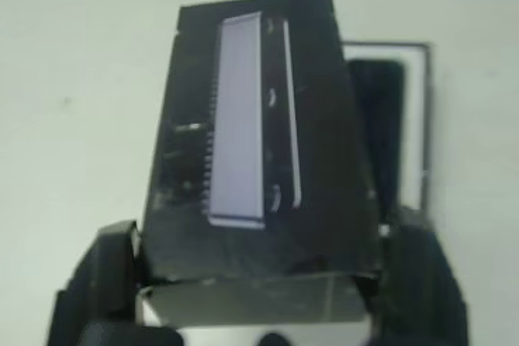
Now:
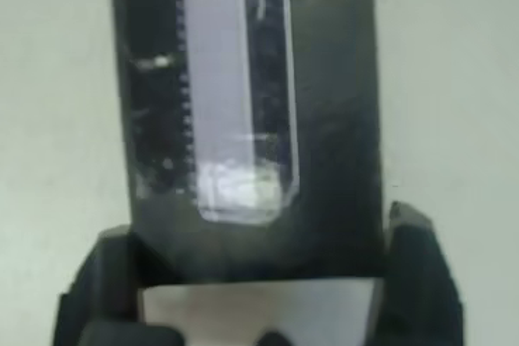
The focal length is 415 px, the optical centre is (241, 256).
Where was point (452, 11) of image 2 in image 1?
out of view
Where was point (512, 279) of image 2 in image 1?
out of view
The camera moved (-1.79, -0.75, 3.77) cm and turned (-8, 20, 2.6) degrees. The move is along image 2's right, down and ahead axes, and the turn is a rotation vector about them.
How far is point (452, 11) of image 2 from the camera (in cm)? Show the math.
Match in image 1: out of view, so can't triangulate
Estimated depth ≈ 18.5 cm
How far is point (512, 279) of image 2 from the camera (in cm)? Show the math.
Match in image 1: out of view, so can't triangulate
Estimated depth ≈ 14.6 cm
